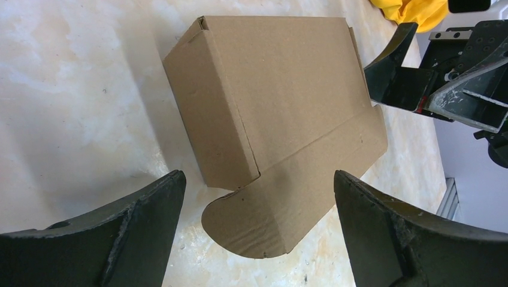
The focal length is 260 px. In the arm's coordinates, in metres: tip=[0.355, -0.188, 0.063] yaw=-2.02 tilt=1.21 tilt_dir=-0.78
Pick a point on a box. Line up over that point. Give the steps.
Box: at (284, 124)
Where the gripper would land: (258, 177)
Gap right in the image ≈ 0.020 m
Gap up in the image ≈ 0.034 m
Image right, in the arm's axes = (cos(yaw), sin(yaw)) = (cos(-2.02), sin(-2.02)) = (-0.434, -0.901)
Image up, in the arm's axes = (-sin(yaw), cos(yaw)) = (0.901, -0.434)
Move = gap right × image right + gap up × image up = 0.020 × (-0.434, -0.901) + 0.034 × (0.901, -0.434) = (0.022, -0.033) m
Target = tip + move = (0.355, -0.188) + (0.022, -0.033) = (0.377, -0.221) m
Length of the move = √(0.022² + (-0.033)²) = 0.040 m
Already lined up (within 0.02 m)? 0.040 ≥ 0.02, so no
